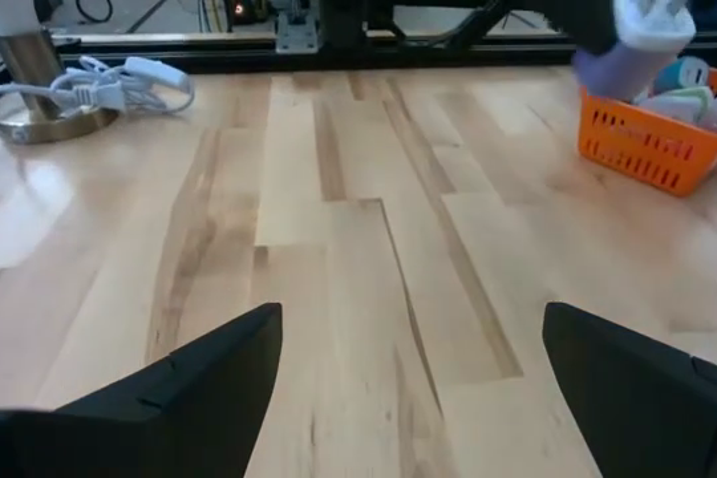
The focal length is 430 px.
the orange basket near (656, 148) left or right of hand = right
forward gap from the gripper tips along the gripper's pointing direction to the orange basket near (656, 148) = 229 millimeters
